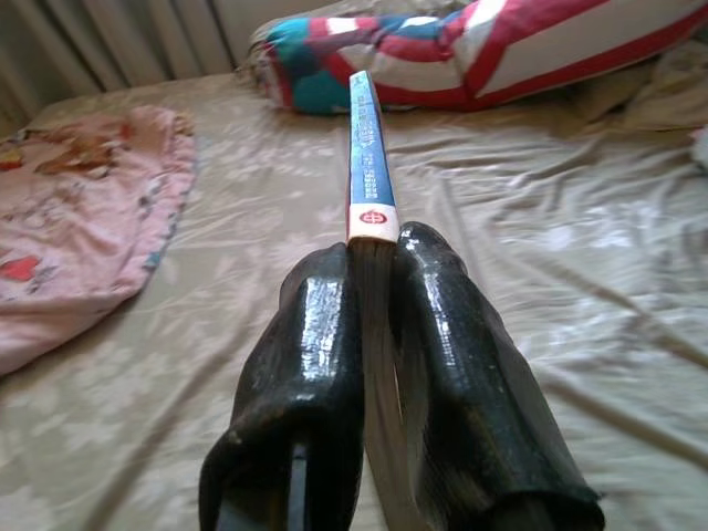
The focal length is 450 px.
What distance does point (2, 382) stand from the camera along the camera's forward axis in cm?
56.5

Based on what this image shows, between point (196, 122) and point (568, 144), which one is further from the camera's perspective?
point (196, 122)

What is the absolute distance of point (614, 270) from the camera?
56.4 centimetres

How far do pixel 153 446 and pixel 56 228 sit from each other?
524mm

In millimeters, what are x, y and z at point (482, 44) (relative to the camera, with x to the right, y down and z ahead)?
(254, -415, 848)

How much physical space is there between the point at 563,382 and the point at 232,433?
0.469m

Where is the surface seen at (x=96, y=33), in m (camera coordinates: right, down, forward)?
(-0.776, -0.691, 1.347)

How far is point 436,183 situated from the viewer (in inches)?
30.38

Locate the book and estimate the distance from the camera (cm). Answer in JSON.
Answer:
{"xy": [365, 143], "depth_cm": 12.9}

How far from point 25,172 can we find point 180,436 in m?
0.847

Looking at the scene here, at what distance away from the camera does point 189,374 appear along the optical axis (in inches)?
21.27

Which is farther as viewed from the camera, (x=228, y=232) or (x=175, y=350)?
(x=228, y=232)

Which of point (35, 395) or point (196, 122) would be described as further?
point (196, 122)

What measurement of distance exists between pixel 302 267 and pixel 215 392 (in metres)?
0.486

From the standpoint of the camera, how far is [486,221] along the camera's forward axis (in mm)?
679

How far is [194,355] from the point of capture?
0.562 metres

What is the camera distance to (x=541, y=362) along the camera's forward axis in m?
0.474

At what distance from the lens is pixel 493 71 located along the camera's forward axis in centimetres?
86.1
